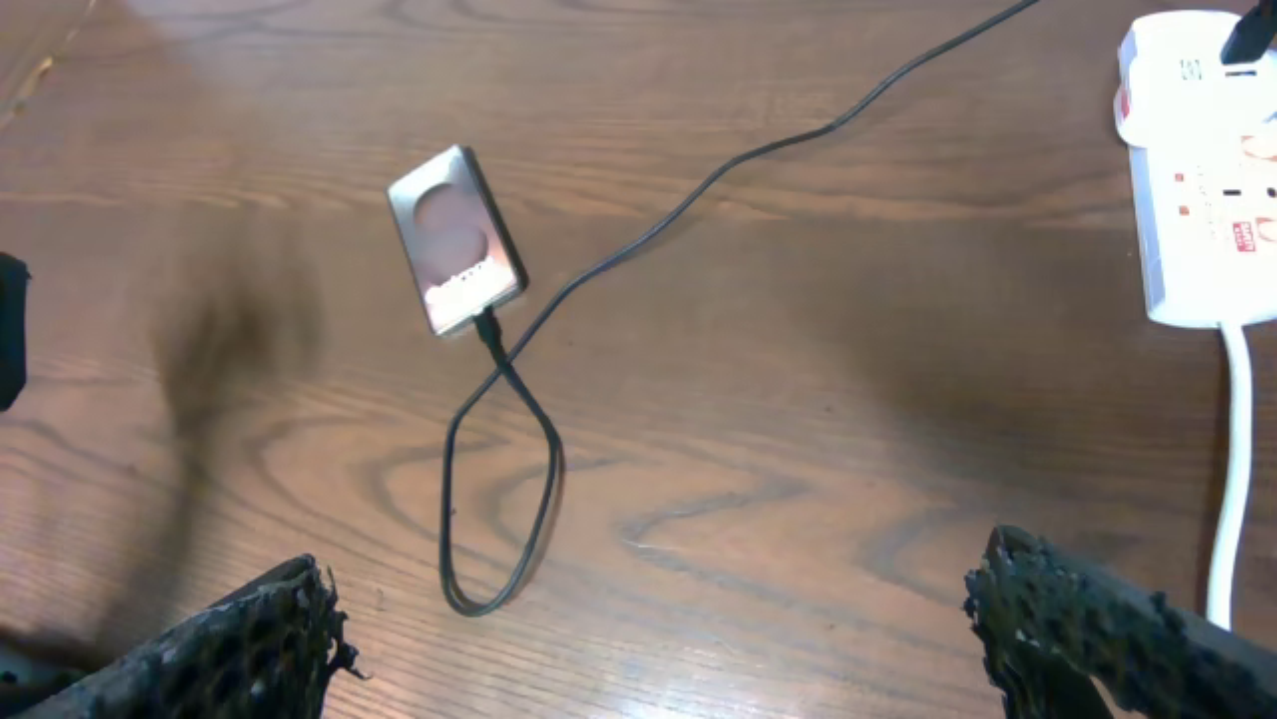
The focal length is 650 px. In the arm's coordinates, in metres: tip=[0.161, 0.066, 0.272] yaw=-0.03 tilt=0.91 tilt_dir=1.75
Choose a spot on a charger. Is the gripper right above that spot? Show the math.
Charger: at (1194, 102)
Spot straight below the gripper: (774, 647)
Error right in the image ≈ 0.244 m
Error up in the image ≈ 0.258 m
Image right, in the arm's axes = (cos(yaw), sin(yaw)) = (cos(-0.03), sin(-0.03)) = (1.000, -0.030)
Image up, in the arm's axes = (-sin(yaw), cos(yaw)) = (0.030, 1.000)
Move = error right * image right + error up * image up = 0.244 * (1.000, -0.030) + 0.258 * (0.030, 1.000) = (0.252, 0.251) m
New position = tip + move = (0.161, 0.066) + (0.252, 0.251) = (0.413, 0.317) m
Distance to move = sqrt(0.252^2 + 0.251^2) = 0.356 m
Lined up (within 0.02 m)? 0.356 >= 0.02, so no
